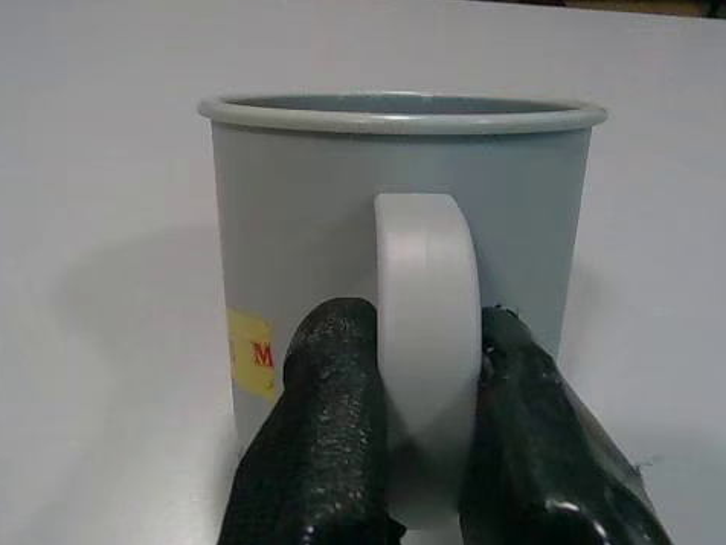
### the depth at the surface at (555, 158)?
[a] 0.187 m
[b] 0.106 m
[b]

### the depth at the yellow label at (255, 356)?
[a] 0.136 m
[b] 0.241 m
[a]

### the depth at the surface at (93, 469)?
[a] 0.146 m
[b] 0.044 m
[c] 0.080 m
[a]

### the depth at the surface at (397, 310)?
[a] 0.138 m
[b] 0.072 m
[b]

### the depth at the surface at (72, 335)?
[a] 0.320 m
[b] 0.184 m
[b]

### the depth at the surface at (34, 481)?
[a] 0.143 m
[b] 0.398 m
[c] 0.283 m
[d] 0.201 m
[a]

